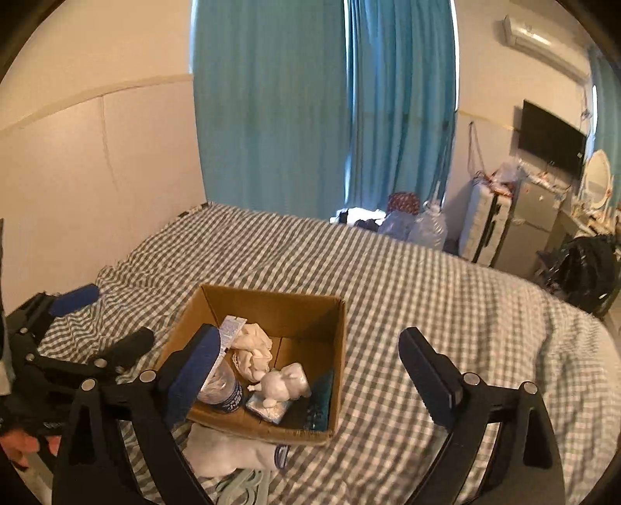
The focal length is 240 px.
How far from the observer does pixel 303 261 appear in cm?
52.4

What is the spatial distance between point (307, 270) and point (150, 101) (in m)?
0.667

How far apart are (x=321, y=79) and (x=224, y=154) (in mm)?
989

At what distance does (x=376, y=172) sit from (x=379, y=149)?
0.227m

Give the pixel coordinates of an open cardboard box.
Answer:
(337,349)

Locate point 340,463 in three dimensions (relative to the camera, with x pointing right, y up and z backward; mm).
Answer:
(38, -254, -218)

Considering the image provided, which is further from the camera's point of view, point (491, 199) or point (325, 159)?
point (325, 159)

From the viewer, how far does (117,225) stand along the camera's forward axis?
50.0 centimetres

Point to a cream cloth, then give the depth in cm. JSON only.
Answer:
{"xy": [252, 349], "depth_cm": 32.8}

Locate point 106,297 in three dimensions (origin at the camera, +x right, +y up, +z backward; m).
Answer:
(-0.484, -0.087, -0.409)

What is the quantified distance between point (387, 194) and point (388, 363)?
2060 millimetres

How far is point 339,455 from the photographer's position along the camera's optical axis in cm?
23.0

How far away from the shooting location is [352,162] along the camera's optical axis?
208.3cm

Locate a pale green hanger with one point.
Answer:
(241, 487)

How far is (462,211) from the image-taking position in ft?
5.745

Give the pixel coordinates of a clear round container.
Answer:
[223,384]

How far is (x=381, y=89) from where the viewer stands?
160.5 cm

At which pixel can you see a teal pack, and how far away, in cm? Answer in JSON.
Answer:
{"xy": [319, 400], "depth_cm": 26.0}

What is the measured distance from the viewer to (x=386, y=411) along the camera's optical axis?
0.273 m

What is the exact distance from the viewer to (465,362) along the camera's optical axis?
0.300 m

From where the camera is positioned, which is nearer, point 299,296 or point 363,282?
point 299,296

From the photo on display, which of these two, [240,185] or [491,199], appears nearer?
[240,185]

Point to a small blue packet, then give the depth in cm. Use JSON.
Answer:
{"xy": [270, 412], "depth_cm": 26.2}
